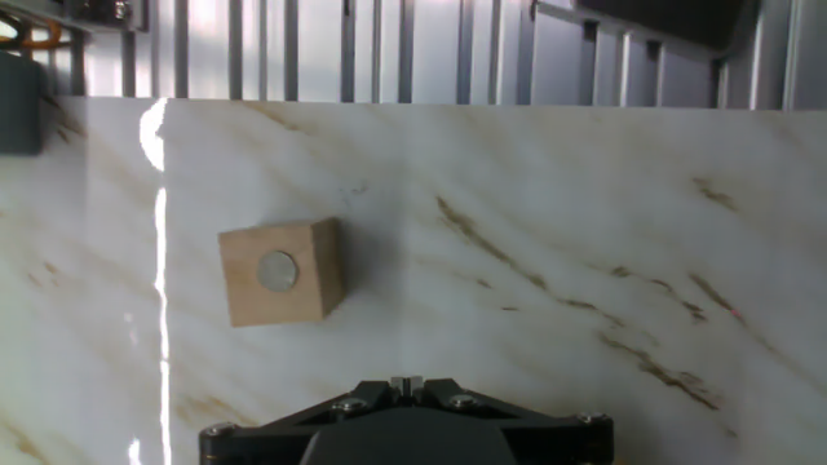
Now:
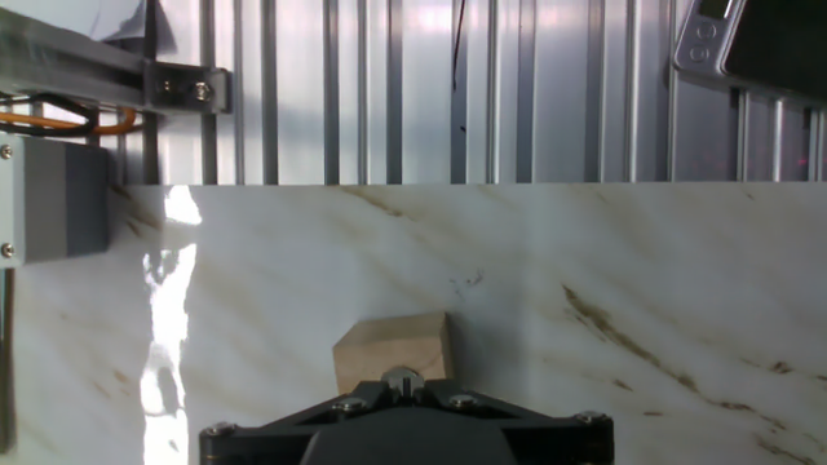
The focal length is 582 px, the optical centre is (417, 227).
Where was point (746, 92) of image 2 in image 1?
[598, 25]
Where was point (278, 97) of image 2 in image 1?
[189, 18]
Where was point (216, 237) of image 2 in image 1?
[134, 145]
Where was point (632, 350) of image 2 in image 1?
[493, 254]
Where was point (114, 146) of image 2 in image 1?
[45, 61]
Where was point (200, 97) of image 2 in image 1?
[119, 16]
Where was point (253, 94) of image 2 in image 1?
[167, 14]
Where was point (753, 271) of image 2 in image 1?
[599, 186]
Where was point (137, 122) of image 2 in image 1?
[64, 38]
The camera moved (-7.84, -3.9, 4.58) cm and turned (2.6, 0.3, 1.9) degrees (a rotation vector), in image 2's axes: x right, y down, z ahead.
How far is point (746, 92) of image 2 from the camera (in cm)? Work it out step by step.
In image 1: (598, 25)
Lens distortion: small
Corrected for the turn = (598, 25) rotated by (-2.6, -0.3, -1.9) degrees = (586, 49)
Disparity in x = 586 - 746 = -160 px
Pixels from centre = 586 - 417 = 169 px
Depth = (focal length * move right - pixels from centre * move ahead) / disparity = (582 * (-7.84) - 169 * 4.58) / (-160) = (-4562.88 - 774.02) / (-160) = -5336.9 / (-160) = 33.4 cm
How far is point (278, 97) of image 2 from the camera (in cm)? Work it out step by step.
In image 1: (189, 18)
Lens distortion: small
Corrected for the turn = (189, 18) rotated by (-2.6, -0.3, -1.9) degrees = (183, 55)
Disparity in x = 183 - 278 = -95 px
Pixels from centre = 183 - 417 = -234 px
Depth = (focal length * move right - pixels from centre * move ahead) / disparity = (582 * (-7.84) - (-234) * 4.58) / (-95) = (-4562.88 - (-1071.72)) / (-95) = -3491.16 / (-95) = 36.7 cm
